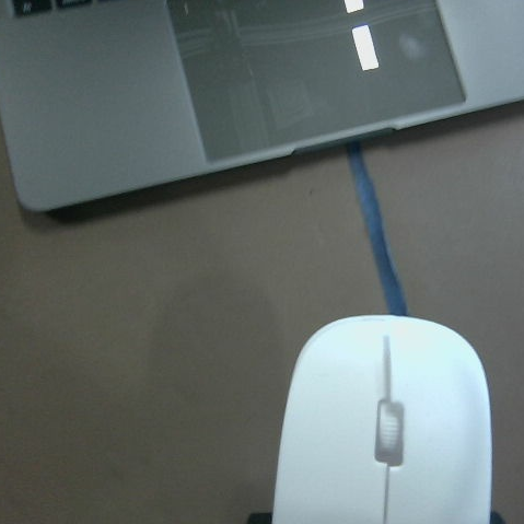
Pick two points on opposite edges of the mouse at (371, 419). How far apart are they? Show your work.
Real size ≈ 5.0 cm
Endpoints: (283, 419), (489, 419)
Size in the image = 489 - 283 = 206 px
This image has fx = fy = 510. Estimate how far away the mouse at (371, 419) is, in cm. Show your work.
Distance = focal length × real size / size in the image = 510 × 5.0 / 206 = 12.4 cm
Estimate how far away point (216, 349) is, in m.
0.240
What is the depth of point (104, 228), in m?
0.240
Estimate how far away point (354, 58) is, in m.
0.264
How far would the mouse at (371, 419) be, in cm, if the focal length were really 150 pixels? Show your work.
Distance = focal length × real size / size in the image = 150 × 5.0 / 206 = 3.6 cm
